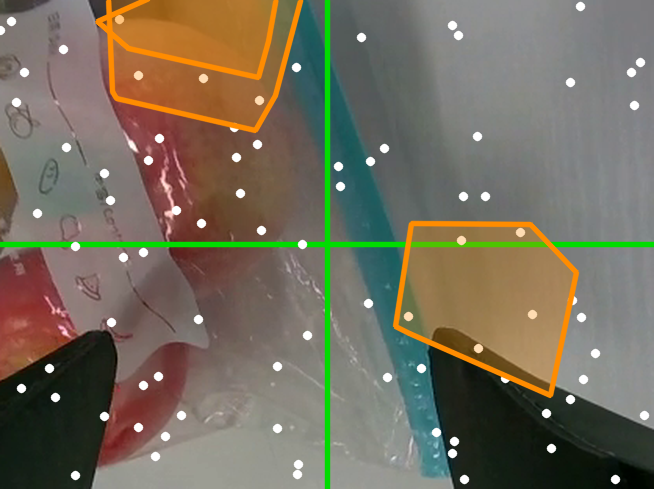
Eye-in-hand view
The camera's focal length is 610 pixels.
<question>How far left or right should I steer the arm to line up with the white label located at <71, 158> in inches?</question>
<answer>left by 1.8 inches</answer>
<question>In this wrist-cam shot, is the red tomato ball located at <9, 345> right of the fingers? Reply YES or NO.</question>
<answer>NO</answer>
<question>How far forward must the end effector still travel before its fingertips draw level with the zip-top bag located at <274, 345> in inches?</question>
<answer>about 1.5 inches</answer>
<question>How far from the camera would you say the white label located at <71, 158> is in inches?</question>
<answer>about 5.5 inches</answer>
